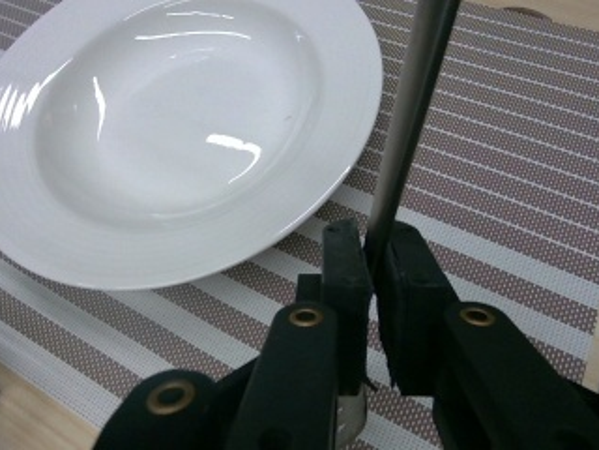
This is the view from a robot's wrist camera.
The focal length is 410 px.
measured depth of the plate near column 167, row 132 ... 232 millimetres
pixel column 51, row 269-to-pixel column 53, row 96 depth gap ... 59 millimetres
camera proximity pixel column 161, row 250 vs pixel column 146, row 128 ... pixel column 161, row 250
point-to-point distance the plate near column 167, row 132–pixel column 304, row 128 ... 81 millimetres
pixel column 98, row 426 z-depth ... 181 millimetres
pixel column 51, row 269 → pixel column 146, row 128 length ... 96 millimetres
